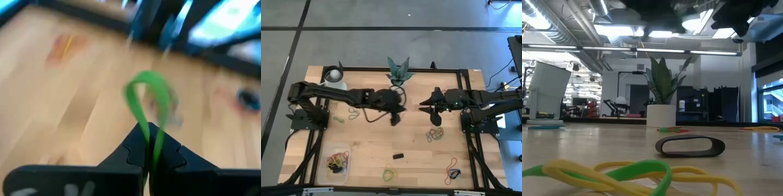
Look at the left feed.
The range from the camera to the spot at pixel (210, 119) is 15.8 inches.
The spot at pixel (218, 133) lies at a distance from the spot at pixel (210, 119) of about 1.4 inches.
Between the spot at pixel (218, 133) and the spot at pixel (21, 149), the one that lies farther from the camera is the spot at pixel (218, 133).
The distance between the lens and the spot at pixel (210, 124) is 15.5 inches.
From the spot at pixel (247, 113) to the spot at pixel (191, 61) it is 7.6 inches.
The distance from the camera to the spot at pixel (191, 61) is 20.0 inches.
As for the spot at pixel (247, 113) and the spot at pixel (33, 122), the farther away is the spot at pixel (247, 113).
